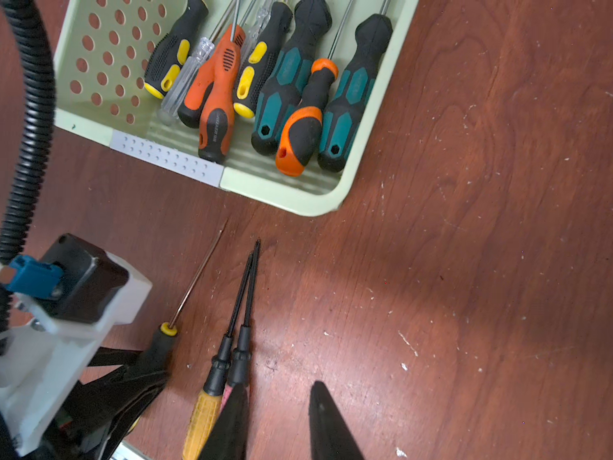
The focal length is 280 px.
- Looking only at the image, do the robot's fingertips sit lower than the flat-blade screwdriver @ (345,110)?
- Yes.
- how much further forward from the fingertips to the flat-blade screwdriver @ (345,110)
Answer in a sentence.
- The remaining forward travel before the fingers are even with the flat-blade screwdriver @ (345,110) is 14.1 cm.
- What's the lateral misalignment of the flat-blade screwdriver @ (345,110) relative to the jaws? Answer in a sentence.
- Measured sideways from the fingers, the position of the flat-blade screwdriver @ (345,110) is 3.9 cm to the right.
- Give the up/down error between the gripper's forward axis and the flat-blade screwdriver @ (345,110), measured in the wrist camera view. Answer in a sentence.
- According to the wrist camera, the flat-blade screwdriver @ (345,110) sits relative to the claw's center line at 8.0 cm up.
